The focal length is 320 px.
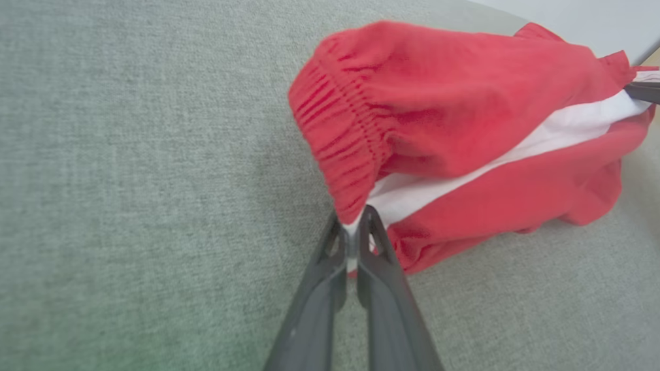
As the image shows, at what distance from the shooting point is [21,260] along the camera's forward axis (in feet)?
0.290

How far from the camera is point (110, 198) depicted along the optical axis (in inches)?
4.16

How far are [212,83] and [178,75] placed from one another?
0.047 ft

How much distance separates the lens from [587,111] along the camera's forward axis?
0.191 meters

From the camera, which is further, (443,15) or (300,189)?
(443,15)

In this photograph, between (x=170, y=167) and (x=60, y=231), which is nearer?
(x=60, y=231)

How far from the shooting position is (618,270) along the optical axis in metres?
0.191

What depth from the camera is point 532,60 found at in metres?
0.165

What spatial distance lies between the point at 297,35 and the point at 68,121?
0.133 metres

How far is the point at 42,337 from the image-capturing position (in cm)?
8.1

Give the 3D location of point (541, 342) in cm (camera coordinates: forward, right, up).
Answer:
(14.0, 10.3, -7.6)

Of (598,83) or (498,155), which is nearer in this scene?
(498,155)

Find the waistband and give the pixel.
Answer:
[331,134]

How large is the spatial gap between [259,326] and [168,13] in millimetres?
165

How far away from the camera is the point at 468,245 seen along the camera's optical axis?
14.9 centimetres

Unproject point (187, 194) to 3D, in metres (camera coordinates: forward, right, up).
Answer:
(0.116, -0.050, -0.004)

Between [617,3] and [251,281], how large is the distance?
1097 mm

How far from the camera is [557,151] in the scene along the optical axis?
0.551ft
